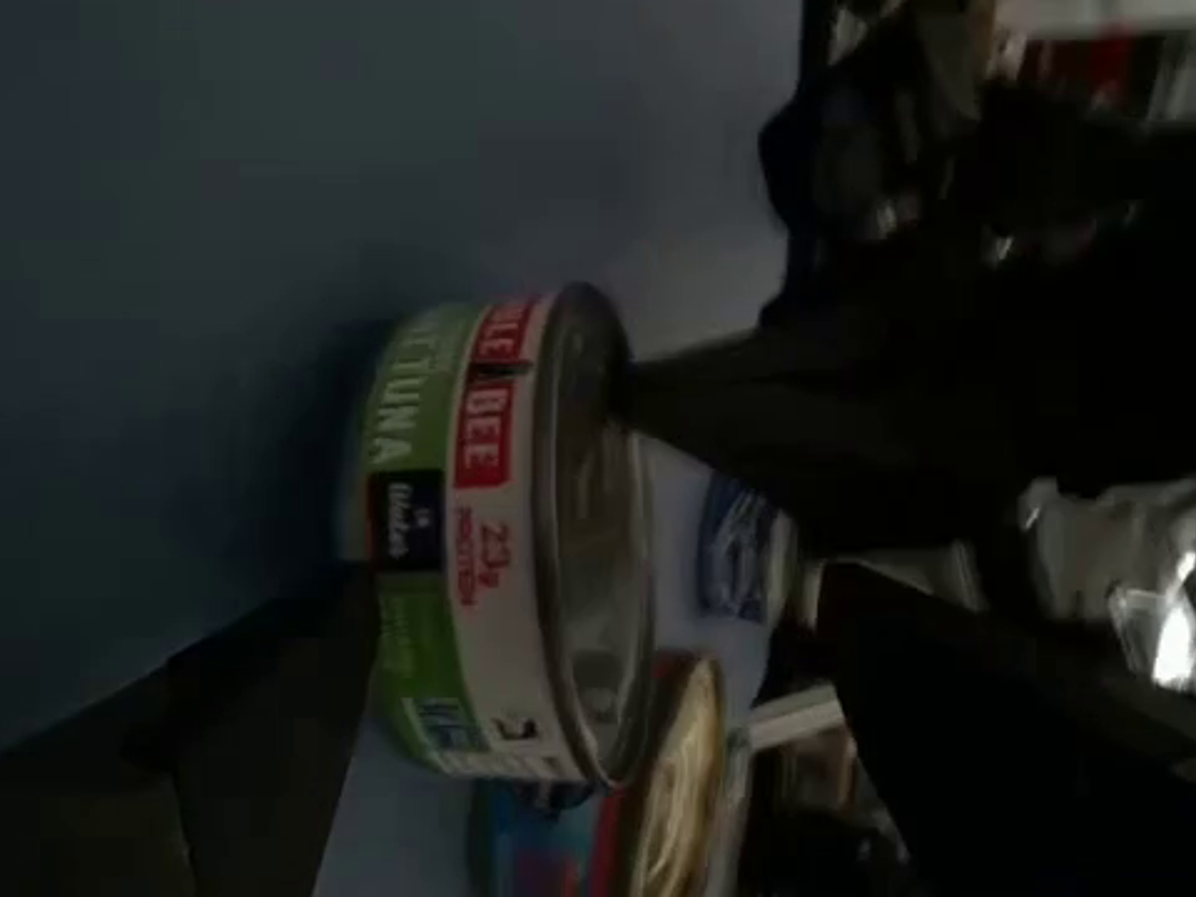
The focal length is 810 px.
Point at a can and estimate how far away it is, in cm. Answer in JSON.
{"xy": [499, 459], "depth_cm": 11.9}
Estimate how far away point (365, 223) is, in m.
0.141
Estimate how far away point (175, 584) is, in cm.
11.2
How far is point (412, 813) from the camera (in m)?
0.177
